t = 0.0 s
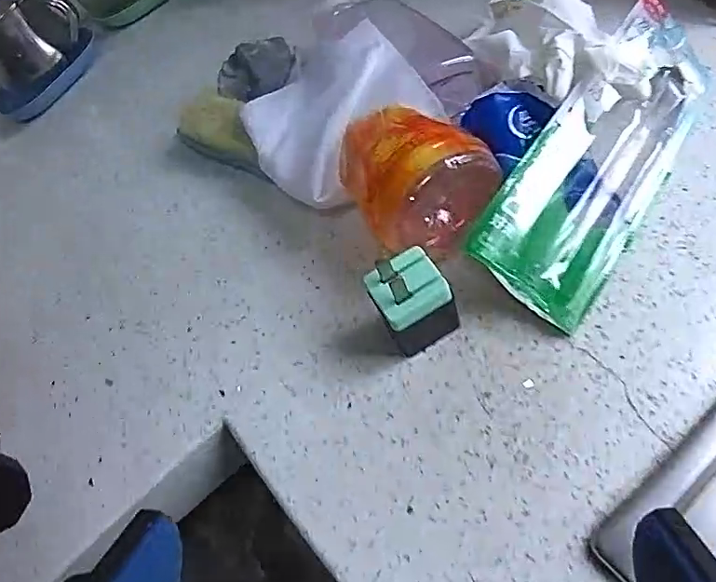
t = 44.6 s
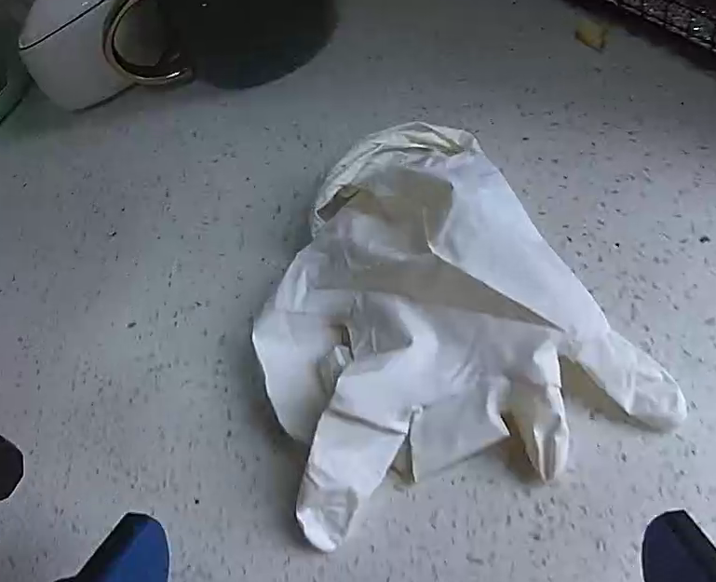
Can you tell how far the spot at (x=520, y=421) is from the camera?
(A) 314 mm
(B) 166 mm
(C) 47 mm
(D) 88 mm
B

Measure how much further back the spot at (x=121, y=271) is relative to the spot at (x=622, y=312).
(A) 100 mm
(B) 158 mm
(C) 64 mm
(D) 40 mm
C

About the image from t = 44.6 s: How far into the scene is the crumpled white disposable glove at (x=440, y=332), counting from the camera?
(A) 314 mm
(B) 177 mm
B

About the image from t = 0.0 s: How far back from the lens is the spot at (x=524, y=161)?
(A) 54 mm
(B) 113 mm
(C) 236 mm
C

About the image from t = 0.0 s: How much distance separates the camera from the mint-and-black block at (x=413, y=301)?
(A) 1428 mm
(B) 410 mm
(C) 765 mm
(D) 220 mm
D

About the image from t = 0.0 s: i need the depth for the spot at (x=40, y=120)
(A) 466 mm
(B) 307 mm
A

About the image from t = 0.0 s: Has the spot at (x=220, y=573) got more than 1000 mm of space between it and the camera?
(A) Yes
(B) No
B

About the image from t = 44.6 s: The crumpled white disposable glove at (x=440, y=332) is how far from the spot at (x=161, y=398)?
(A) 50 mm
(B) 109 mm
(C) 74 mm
B

